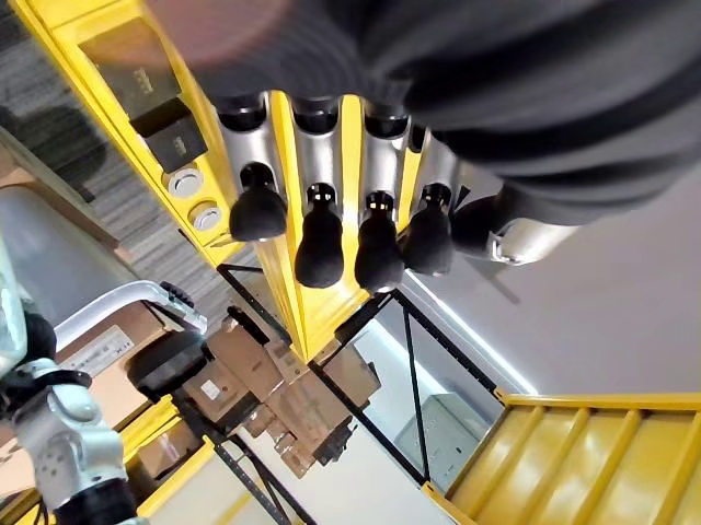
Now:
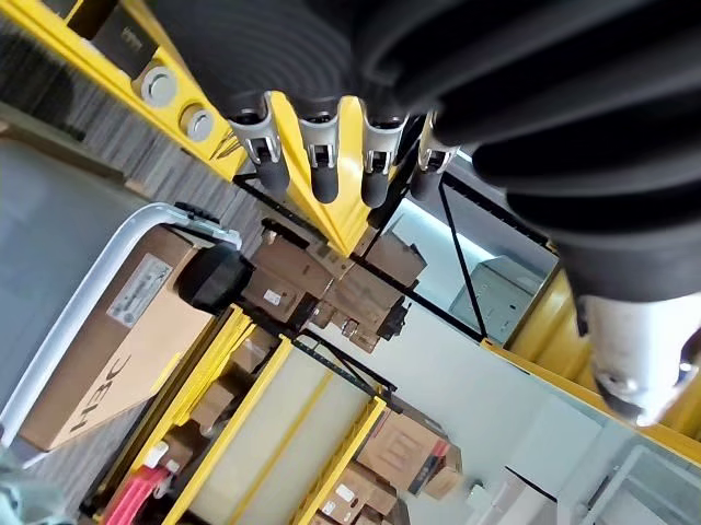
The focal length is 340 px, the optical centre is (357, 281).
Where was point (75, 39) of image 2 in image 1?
[130, 131]
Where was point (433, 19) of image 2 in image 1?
moved
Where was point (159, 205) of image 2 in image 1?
[148, 282]
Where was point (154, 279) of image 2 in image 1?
[111, 352]
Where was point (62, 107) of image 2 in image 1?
[86, 172]
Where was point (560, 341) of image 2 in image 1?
[500, 499]
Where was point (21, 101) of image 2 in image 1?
[52, 158]
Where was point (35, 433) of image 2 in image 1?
out of view
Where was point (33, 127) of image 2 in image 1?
[55, 184]
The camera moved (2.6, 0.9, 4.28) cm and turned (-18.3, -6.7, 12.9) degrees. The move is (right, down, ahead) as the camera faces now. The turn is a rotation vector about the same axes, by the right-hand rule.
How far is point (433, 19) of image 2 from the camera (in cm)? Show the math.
Same point in image 1: it moved, so can't triangulate
Depth ≈ 5.7 cm
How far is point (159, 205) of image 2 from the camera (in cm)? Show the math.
Same point in image 1: (148, 282)
Lens distortion: small
With the camera's turn undone = (148, 282) rotated by (18.3, 6.7, -12.9) degrees = (188, 216)
Shift in x = 188 - 159 = 29 px
Pixels from centre = 188 - 357 = -169 px
Depth = (focal length * move right - pixels from centre * move ahead) / shift = (340 * 2.6 - (-169) * 4.28) / 29 = (884 - (-723.32)) / 29 = 1607.32 / 29 = 55.4 cm
